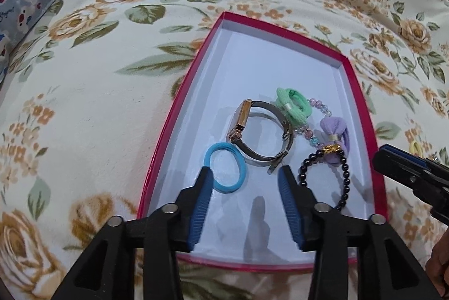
Query: I'm wondering whether the watch seen at x=241, y=116 is less wide than 3 centimeters.
Result: no
